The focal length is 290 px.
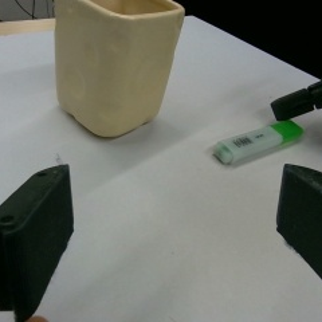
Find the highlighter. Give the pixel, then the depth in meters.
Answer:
(258, 141), 0.298 meters

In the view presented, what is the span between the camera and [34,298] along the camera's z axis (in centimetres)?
7.1

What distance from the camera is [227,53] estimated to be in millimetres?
509

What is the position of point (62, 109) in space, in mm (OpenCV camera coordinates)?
(-97, -51, 282)

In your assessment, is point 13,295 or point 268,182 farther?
point 268,182

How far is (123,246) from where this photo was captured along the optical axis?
0.195m

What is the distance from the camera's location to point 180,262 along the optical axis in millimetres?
196

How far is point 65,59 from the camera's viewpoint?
0.238 m

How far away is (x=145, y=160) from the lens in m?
0.262

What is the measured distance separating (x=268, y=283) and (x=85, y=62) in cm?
20.8

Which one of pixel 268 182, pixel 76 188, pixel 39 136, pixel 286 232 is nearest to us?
pixel 286 232

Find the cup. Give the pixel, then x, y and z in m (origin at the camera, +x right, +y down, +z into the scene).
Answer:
[114,63], at (-0.034, -0.071, 0.211)

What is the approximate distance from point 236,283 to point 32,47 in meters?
0.361

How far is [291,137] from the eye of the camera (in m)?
0.325

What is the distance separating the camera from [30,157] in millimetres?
234

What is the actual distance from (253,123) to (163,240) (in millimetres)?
208

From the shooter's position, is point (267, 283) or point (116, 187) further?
point (116, 187)

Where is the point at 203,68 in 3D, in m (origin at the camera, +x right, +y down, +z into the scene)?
(0.063, -0.140, 0.439)

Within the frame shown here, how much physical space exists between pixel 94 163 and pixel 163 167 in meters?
0.060
